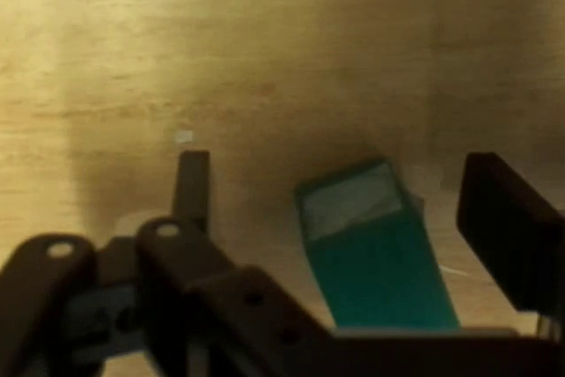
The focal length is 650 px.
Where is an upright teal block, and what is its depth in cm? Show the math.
Pixel: (381, 262)
Endpoints: (315, 278), (429, 239)
Size in the image = sqrt((429 - 315)^2 + (278 - 239)^2) = 120 px
Real size: about 2.7 cm
Distance from the camera = focal length * real size / size in the image = 650 * 2.7 / 120 = 14.6 cm
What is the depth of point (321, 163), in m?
0.177
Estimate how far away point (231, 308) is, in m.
0.091
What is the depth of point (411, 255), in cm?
14.3
